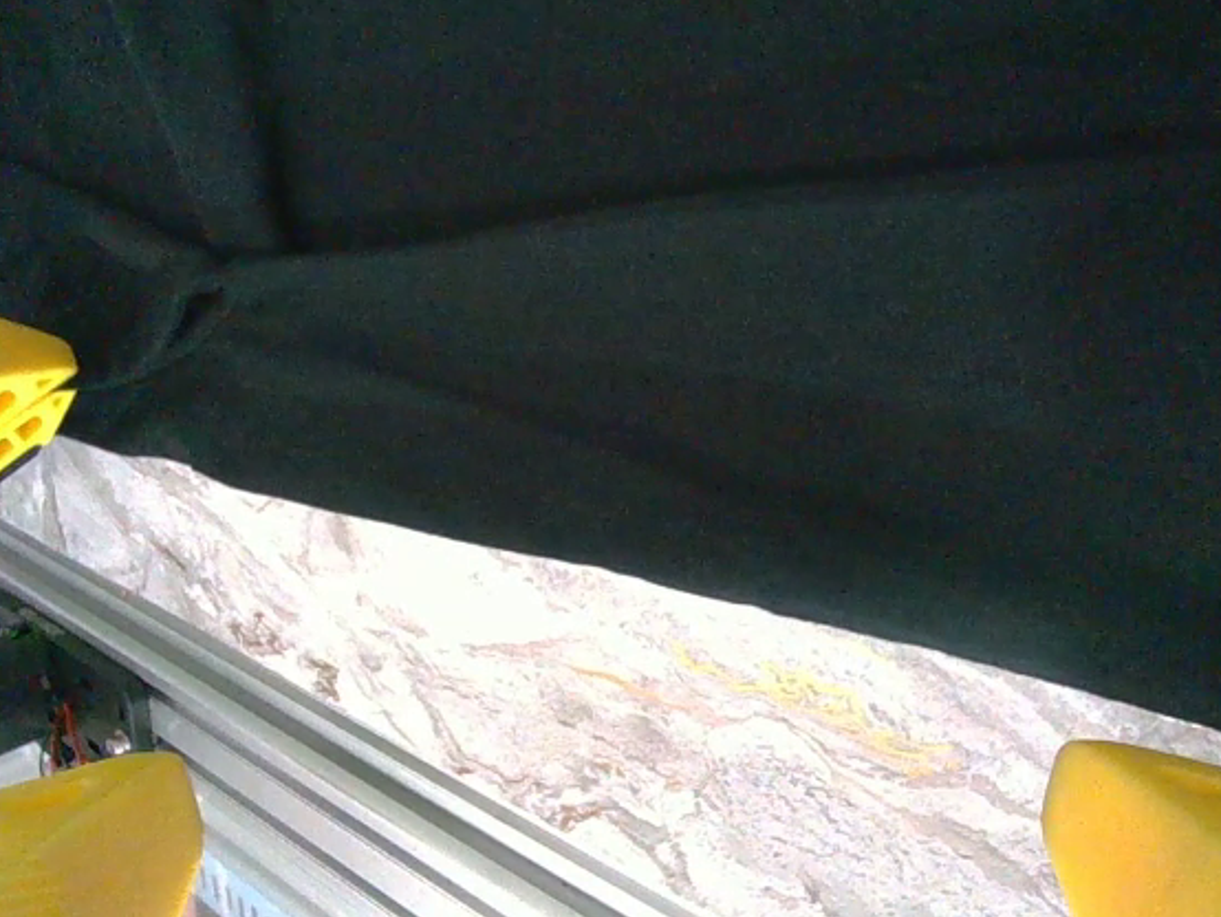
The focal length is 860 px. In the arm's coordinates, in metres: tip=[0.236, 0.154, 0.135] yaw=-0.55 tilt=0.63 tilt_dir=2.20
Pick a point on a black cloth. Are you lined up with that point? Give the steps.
Black cloth: at (854, 281)
Where the gripper would land if it went straight down: (920, 526)
Gap right in the picture ≈ -0.017 m
Gap up in the picture ≈ 0.053 m
Picture right, in the arm's axes = (cos(yaw), sin(yaw)) = (cos(-0.55), sin(-0.55)) = (0.853, -0.523)
Picture up, in the arm's axes = (-sin(yaw), cos(yaw)) = (0.523, 0.853)
Move = gap right · picture right + gap up · picture up = -0.017 · (0.853, -0.523) + 0.053 · (0.523, 0.853) = (0.013, 0.054) m
Goal = tip + move = (0.236, 0.154) + (0.013, 0.054) = (0.249, 0.208) m
Distance to move = √(0.013² + 0.054²) = 0.056 m
Lined up (within 0.02 m)? 0.056 ≥ 0.02, so no
